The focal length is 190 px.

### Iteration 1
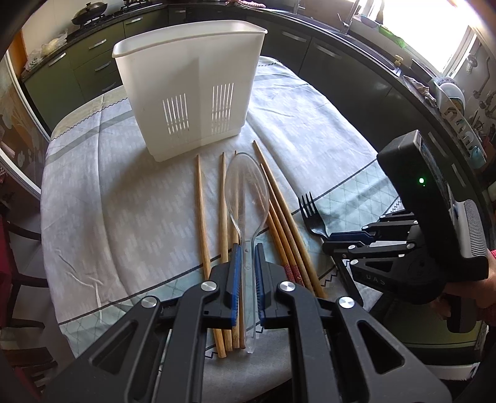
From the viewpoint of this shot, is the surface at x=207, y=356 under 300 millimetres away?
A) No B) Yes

B

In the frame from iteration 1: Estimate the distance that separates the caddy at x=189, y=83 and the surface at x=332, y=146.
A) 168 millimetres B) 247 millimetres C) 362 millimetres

B


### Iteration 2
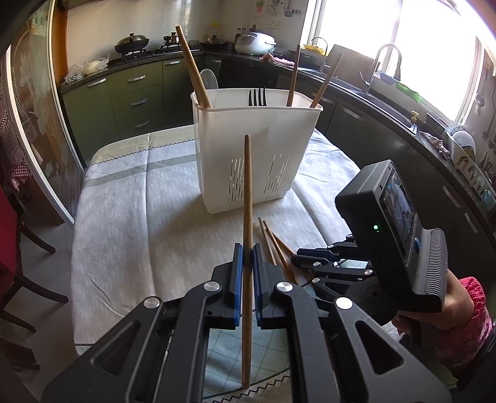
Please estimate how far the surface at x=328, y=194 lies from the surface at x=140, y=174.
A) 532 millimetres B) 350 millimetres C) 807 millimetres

B

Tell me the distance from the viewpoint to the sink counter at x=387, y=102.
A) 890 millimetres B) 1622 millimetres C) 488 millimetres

A


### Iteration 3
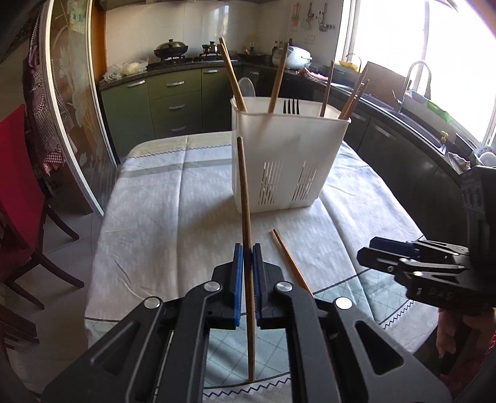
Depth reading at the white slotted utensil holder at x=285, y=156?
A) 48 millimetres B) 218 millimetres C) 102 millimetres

B

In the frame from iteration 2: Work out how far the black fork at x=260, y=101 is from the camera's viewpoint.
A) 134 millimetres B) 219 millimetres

B


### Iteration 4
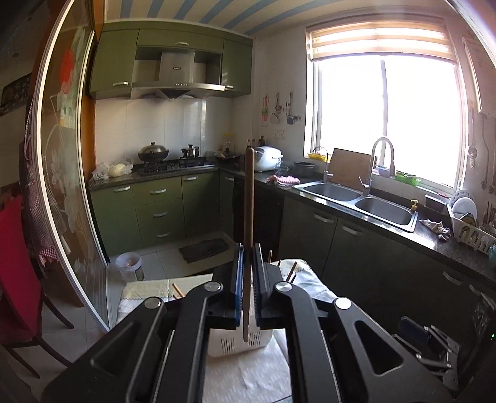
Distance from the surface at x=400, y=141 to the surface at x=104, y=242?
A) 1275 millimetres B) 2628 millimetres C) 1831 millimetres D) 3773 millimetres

B

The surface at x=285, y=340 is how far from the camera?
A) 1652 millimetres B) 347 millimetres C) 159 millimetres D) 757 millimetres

B

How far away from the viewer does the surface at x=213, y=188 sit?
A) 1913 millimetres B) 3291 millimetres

A

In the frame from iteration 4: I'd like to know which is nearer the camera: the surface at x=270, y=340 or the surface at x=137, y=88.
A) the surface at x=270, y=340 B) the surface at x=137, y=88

A

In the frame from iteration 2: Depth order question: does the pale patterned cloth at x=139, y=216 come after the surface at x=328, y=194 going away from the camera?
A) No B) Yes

A

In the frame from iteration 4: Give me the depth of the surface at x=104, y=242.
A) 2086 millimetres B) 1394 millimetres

B

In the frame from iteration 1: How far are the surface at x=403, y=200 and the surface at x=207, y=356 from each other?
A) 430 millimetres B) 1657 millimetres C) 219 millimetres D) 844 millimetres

C

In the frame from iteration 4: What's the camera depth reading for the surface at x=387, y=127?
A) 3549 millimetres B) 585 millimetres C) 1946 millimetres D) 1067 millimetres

D

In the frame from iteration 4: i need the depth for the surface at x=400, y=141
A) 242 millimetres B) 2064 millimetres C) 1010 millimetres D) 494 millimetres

C

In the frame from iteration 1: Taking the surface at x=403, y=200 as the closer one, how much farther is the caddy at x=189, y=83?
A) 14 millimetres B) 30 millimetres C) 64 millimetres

C

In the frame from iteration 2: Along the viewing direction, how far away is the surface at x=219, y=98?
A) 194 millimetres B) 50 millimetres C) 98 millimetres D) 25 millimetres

A

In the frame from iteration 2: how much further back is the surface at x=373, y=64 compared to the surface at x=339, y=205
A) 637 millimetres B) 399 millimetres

A

